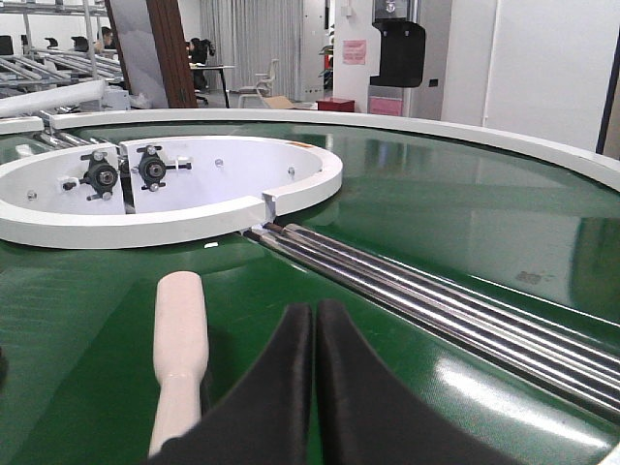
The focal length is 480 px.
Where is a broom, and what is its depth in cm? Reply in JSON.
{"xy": [179, 339], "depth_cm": 33.8}
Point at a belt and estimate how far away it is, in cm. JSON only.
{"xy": [465, 213], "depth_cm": 77.4}
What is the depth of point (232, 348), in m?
0.425
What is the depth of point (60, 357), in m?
0.411
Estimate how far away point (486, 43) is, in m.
3.545
